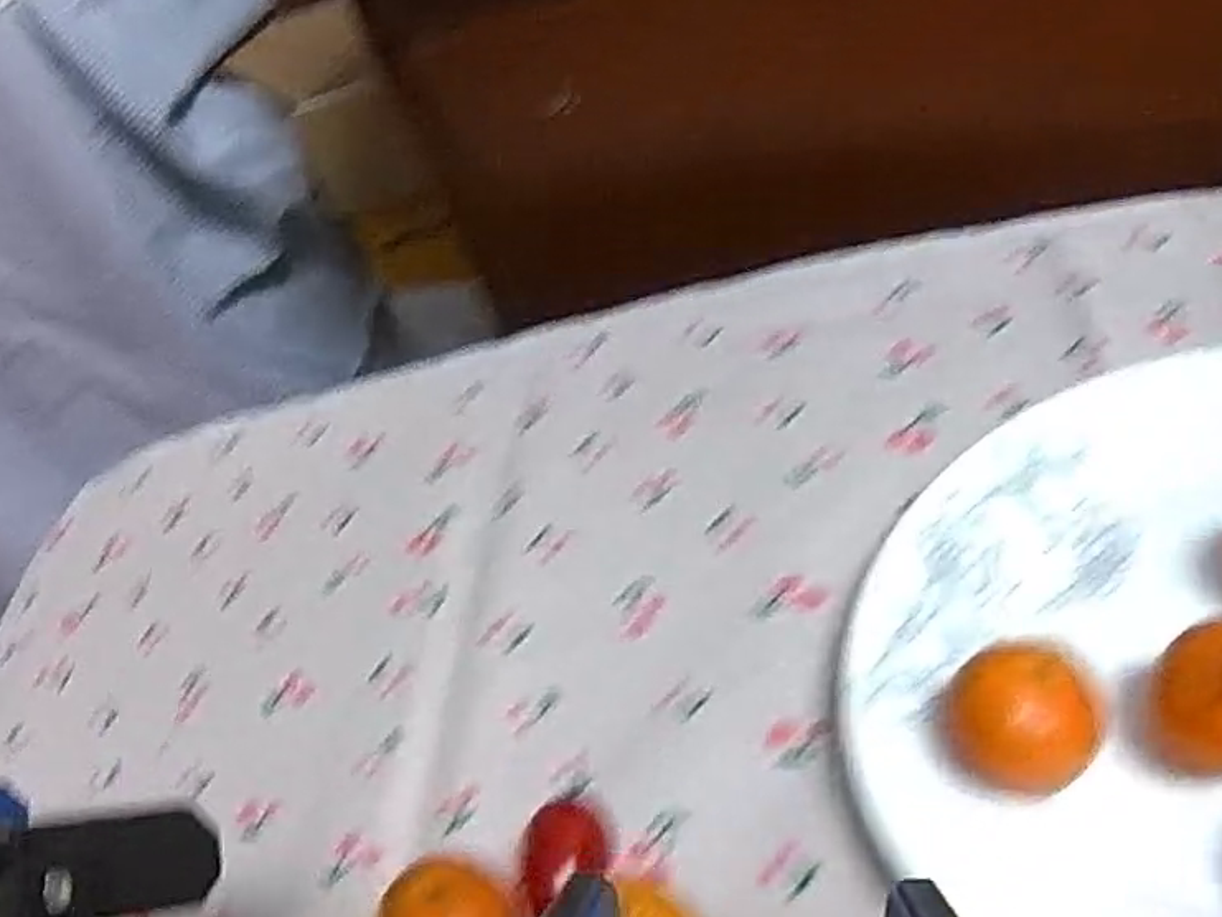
- Suppose the frame were flipped horizontally; would the red tomato at (561, 837) then be rightward of the orange at (1019, 710)?
= yes
- If the orange at (1019, 710) were nudged slightly leftward in the image, would it get farther sideways from the red tomato at (561, 837)?
= no
